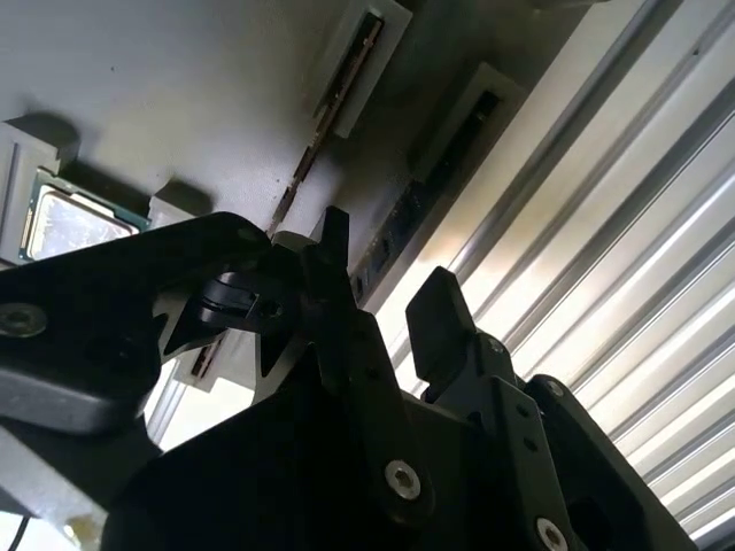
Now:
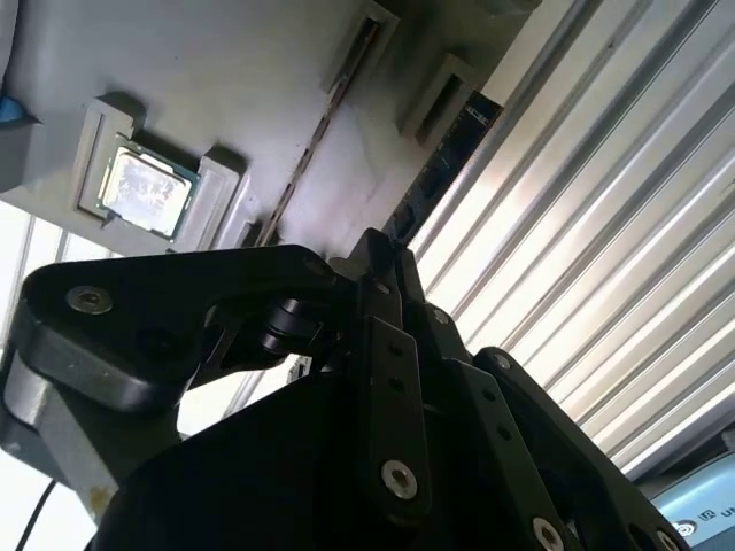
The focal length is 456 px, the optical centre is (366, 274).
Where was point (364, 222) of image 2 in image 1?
hidden
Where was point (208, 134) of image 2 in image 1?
[160, 167]
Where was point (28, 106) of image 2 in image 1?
out of view
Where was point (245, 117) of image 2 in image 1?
[207, 146]
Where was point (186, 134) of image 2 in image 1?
[132, 168]
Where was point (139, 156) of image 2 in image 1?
[69, 197]
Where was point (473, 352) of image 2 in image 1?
hidden
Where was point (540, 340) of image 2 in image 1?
hidden
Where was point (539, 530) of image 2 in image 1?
on the gripper
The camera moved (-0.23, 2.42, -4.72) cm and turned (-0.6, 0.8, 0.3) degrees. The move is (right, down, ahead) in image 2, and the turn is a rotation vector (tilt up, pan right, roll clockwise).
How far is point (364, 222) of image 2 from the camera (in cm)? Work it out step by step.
In image 1: hidden, so can't triangulate
Depth ≈ 21.6 cm
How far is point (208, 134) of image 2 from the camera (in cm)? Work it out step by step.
In image 1: (160, 167)
Lens distortion: small
With the camera's turn undone = (160, 167) rotated by (0.6, -0.8, -0.3) degrees = (151, 162)
Shift in x = 151 - 208 = -57 px
Pixels from centre = 151 - 366 = -215 px
Depth = (focal length × move right - pixels from centre × move ahead) / shift = (456 × (-0.23) - (-215) × (-4.72)) / (-57) = (-104.88 - 1014.8) / (-57) = -1119.68 / (-57) = 19.6 cm
